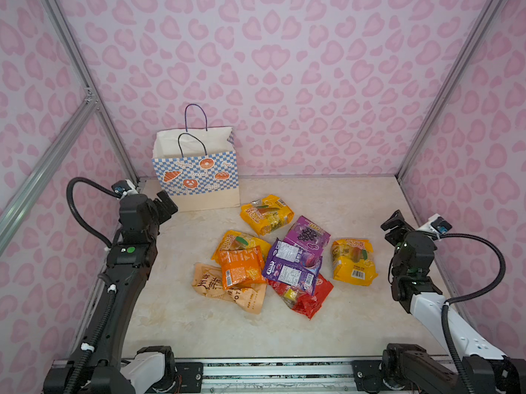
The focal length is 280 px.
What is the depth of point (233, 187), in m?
1.044
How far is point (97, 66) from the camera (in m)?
0.885
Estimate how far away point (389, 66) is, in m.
0.911
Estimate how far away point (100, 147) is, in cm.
101.4
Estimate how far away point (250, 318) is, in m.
0.848
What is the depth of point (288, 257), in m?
0.895
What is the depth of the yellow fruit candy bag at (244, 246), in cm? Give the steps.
Opposite edges: (217, 246), (270, 246)
Actual size ~ 18.3 cm
Size in pixels = 270 - 217 = 53 px
Distance from the camera = focal length * actual size / size in pixels = 280 * 18.3 / 53 = 96.7 cm
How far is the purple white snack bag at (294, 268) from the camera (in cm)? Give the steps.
Opposite edges: (286, 286), (301, 249)
Actual size ~ 12.9 cm
Size in pixels = sqrt((301 - 286)**2 + (286 - 249)**2) = 40 px
Distance from the camera = focal length * actual size / size in pixels = 280 * 12.9 / 40 = 90.3 cm
